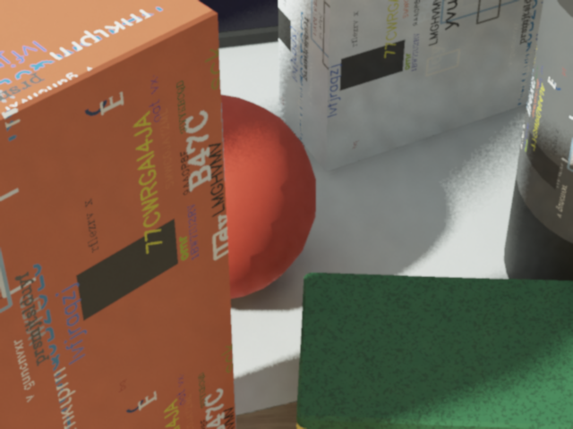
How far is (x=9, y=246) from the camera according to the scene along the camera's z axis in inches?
10.87

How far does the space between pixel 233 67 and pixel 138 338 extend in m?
0.252

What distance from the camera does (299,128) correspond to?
51.7 centimetres

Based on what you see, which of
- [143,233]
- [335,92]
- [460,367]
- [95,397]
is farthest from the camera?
[335,92]

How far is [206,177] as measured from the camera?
31.1 centimetres

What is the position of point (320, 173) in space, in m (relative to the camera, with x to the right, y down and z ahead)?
(0.014, -0.016, 0.506)

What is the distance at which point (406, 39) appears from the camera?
1.579 ft

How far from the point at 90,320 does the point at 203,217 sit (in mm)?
38

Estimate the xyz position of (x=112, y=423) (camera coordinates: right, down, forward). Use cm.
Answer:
(-4.6, 5.5, 33.8)

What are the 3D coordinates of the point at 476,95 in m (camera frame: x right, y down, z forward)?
(0.077, -0.049, 0.519)

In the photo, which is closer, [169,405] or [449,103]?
[169,405]

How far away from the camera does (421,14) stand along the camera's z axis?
477 millimetres

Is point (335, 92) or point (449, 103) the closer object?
point (335, 92)

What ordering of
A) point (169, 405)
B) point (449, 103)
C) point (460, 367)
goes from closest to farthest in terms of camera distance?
point (169, 405) → point (460, 367) → point (449, 103)

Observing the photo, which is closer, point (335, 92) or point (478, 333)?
point (478, 333)

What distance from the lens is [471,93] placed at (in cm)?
51.7

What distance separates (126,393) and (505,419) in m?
0.111

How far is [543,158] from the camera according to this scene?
1.354ft

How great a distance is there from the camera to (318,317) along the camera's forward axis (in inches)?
15.72

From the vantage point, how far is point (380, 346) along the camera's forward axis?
1.282 feet

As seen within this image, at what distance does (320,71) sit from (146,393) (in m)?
0.179

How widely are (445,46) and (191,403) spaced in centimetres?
19.9

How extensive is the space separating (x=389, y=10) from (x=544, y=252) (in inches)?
4.21
